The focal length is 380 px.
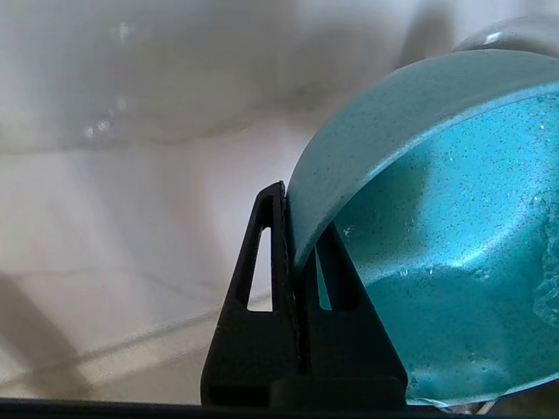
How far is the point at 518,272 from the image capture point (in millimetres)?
177

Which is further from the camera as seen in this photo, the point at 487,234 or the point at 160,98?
the point at 160,98

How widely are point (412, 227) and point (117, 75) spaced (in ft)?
0.629

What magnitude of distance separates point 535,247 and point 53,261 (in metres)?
0.318

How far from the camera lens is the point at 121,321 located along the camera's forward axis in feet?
1.252

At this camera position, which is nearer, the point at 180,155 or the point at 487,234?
the point at 487,234

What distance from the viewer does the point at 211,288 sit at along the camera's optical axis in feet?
1.315

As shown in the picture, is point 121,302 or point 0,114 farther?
point 121,302

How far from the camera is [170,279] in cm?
37.4

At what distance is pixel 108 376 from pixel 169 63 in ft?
1.205

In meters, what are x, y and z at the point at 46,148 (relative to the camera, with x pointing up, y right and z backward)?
(0.041, -0.155, -0.240)

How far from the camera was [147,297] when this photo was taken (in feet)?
1.241

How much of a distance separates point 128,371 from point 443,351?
1.234 feet

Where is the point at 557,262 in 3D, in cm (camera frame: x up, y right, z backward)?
(-2.2, 11.7, -16.8)

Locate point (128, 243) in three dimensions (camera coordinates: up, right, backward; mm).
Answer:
(-30, -133, -325)

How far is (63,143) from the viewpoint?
0.241 metres

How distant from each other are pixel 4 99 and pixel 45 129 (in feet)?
0.094

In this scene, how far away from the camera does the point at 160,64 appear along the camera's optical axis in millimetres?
227

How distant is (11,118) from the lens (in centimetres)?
22.0

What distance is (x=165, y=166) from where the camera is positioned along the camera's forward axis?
0.282m

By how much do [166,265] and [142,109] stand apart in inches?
6.46

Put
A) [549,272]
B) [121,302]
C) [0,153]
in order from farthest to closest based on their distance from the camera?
1. [121,302]
2. [0,153]
3. [549,272]

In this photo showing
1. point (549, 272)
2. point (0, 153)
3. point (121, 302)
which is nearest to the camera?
point (549, 272)
